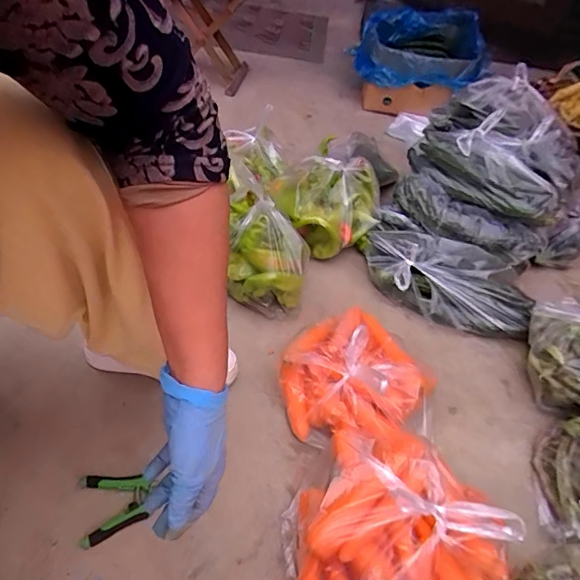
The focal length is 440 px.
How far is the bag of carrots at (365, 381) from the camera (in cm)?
71.2
